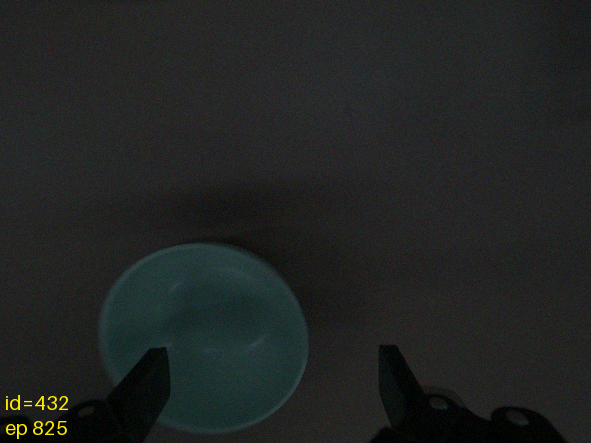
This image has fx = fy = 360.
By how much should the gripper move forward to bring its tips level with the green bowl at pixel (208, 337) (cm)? 10.7 centimetres more.
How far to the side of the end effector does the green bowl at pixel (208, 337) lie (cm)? Estimate: 5.7 centimetres left.
